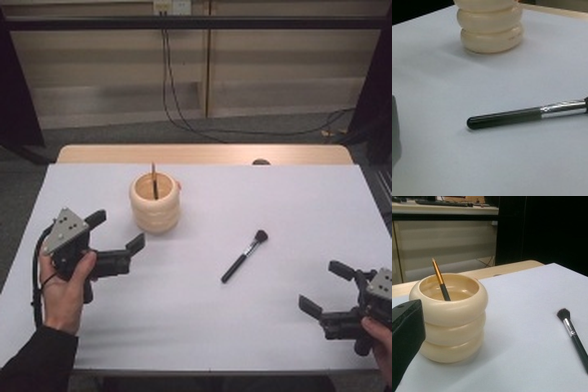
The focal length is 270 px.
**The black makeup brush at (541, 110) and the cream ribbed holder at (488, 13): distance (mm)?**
approximately 180 mm

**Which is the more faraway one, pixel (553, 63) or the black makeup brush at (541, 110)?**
pixel (553, 63)

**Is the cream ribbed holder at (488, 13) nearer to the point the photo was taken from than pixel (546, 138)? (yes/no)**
no

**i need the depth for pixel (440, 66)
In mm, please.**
approximately 403 mm

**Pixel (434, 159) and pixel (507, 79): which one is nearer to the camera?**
pixel (434, 159)

